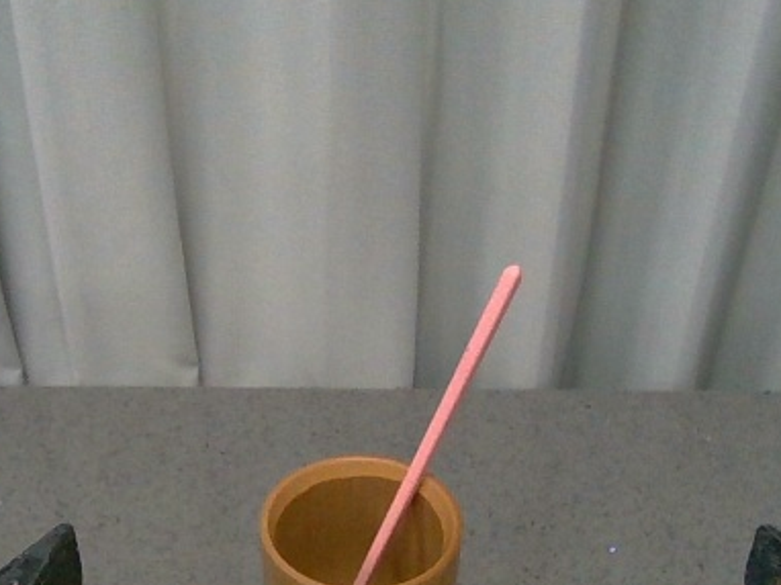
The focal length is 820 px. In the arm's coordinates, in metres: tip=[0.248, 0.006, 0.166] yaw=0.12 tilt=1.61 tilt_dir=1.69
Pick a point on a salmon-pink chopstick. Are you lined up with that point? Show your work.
Salmon-pink chopstick: at (508, 283)
Going straight down, the gripper lands: below the picture
Gap right in the picture ≈ 0.061 m
Gap up in the picture ≈ 0.219 m
Picture right, in the arm's axes = (cos(yaw), sin(yaw)) = (cos(0.12), sin(0.12)) = (0.993, 0.120)
Picture up, in the arm's axes = (-sin(yaw), cos(yaw)) = (-0.120, 0.993)
Move = gap right * picture right + gap up * picture up = 0.061 * (0.993, 0.120) + 0.219 * (-0.120, 0.993) = (0.034, 0.225) m
Goal = tip + move = (0.248, 0.006) + (0.034, 0.225) = (0.282, 0.231) m
Length of the move = sqrt(0.034^2 + 0.225^2) = 0.228 m
Lined up (within 0.02 m)? 0.228 >= 0.02, so no
